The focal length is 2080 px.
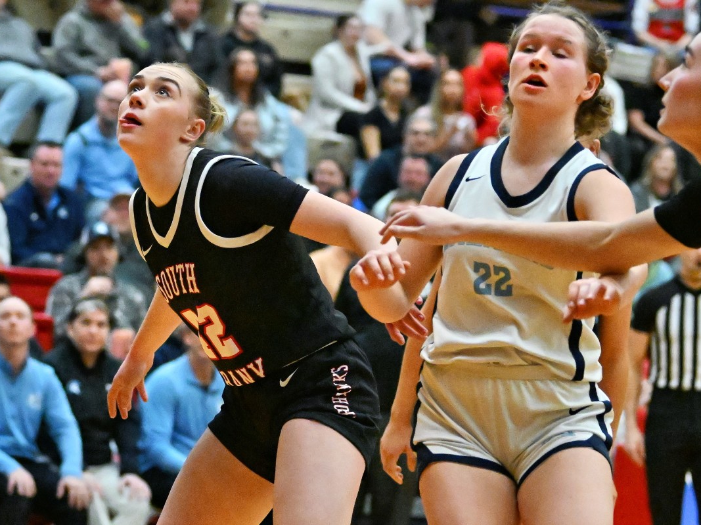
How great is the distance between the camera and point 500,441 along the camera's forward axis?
596 cm

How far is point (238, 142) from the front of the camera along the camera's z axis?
18176 mm

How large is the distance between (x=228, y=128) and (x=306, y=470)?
1257cm

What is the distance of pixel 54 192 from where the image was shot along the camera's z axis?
16.5m

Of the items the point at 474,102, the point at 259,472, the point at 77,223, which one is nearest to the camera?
the point at 259,472

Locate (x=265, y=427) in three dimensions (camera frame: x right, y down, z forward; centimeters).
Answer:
(-27, 52, 658)

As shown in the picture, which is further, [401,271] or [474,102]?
[474,102]

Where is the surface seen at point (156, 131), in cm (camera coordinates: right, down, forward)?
(-62, -42, 670)

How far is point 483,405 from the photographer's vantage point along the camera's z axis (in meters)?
5.98

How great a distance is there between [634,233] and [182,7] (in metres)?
15.1

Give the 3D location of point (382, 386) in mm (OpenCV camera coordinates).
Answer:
(188, 741, 12390)

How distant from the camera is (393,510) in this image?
12565 mm

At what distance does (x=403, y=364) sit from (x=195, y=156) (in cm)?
95

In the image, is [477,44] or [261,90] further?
[477,44]

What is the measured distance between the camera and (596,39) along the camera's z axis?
252 inches

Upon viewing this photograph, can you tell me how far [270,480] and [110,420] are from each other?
6277mm

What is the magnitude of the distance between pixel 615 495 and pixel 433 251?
97cm

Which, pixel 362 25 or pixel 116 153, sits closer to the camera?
pixel 116 153

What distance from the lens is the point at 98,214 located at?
55.5ft

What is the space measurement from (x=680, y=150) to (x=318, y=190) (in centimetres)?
470

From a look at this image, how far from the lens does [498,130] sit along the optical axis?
726 centimetres

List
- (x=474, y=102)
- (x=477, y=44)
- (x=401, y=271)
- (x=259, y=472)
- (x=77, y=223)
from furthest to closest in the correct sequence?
(x=477, y=44) → (x=474, y=102) → (x=77, y=223) → (x=259, y=472) → (x=401, y=271)

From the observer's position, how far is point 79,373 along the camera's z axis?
13.0 metres
